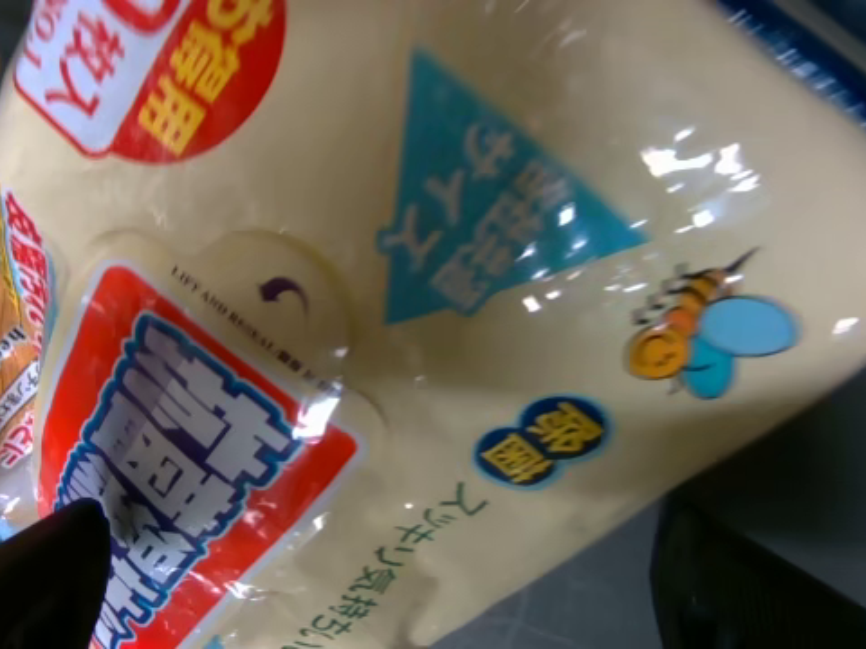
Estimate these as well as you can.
- If the cream packet at pixel 516,325 were pushed sideways until it fit snugly against the drawn bee, which way would it travel in the photo, left or right?
= right
- If this camera image were flipped horizontally once, which side of the blue badge would the drawn bee be on: left or right?
= left
- Measuring distance in pixels from the image's bottom edge, which of the teal triangle or the blue badge is closer?
= the blue badge
- Calling sorted(objects, key=lambda o: o.y) on pixel coordinates with y pointing down, which is last, the teal triangle or the drawn bee?
= the drawn bee
